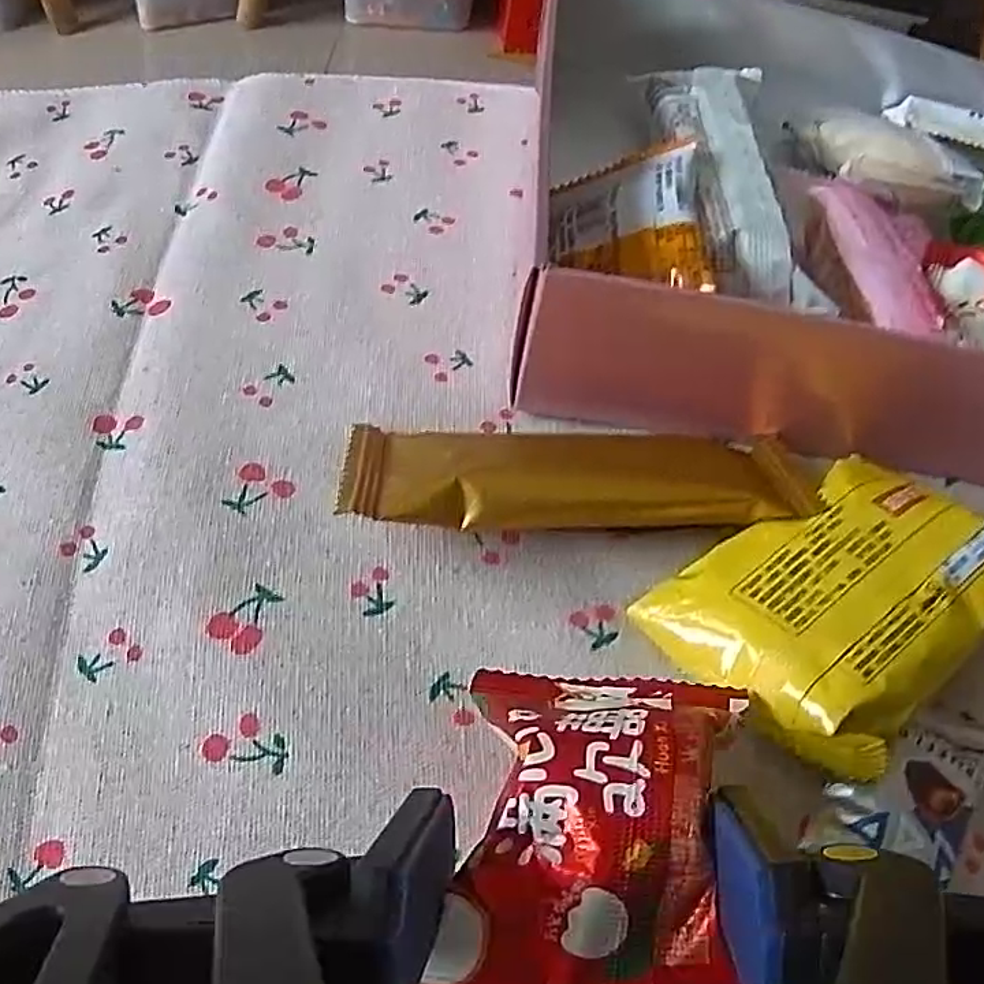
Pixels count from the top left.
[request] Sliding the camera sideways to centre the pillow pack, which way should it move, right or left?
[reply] right
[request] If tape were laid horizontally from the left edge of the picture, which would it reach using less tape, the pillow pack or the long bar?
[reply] the long bar
